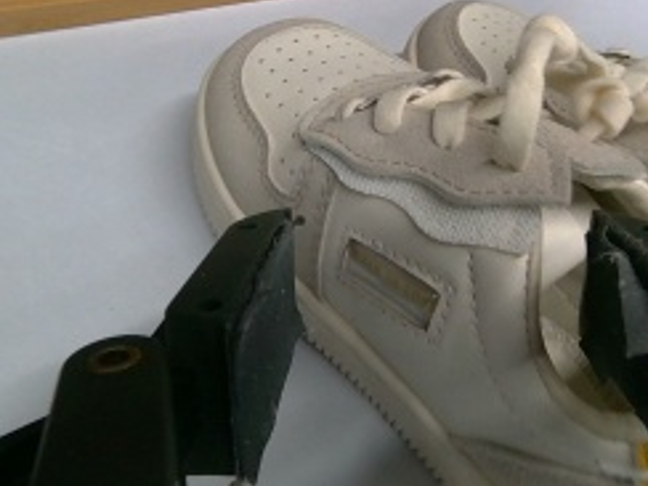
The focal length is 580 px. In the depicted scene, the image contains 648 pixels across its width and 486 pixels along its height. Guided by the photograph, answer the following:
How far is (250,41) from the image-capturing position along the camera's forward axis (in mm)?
162

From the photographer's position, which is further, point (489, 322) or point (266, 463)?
point (266, 463)

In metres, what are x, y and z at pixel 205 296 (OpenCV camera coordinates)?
(-0.015, 0.007, 0.076)

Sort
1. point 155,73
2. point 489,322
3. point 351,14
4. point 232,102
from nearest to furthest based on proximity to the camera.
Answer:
1. point 489,322
2. point 232,102
3. point 155,73
4. point 351,14

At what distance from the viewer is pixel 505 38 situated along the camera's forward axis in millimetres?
183

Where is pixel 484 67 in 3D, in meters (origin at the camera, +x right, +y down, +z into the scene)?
(0.050, -0.054, 0.171)

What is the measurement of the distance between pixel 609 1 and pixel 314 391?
0.902ft

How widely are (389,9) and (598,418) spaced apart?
204 mm

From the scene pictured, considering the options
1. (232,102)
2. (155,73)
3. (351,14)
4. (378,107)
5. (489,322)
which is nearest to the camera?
(489,322)

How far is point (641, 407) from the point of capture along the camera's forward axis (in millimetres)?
74

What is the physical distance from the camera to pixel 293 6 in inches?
9.04

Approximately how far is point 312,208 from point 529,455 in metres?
0.065

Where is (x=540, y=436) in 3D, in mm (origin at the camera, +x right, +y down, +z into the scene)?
(38, 34, 98)

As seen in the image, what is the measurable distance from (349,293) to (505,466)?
0.155 feet

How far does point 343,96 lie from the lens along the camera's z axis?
0.452 ft

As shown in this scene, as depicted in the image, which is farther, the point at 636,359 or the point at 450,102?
the point at 450,102

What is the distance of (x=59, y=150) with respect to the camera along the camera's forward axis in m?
0.168

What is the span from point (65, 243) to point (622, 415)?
0.133 metres

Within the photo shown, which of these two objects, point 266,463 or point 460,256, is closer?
point 460,256

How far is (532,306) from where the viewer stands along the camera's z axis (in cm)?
8.8

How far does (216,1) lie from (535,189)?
0.163 meters

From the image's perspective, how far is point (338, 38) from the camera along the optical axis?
0.166m

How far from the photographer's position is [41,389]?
0.133 meters
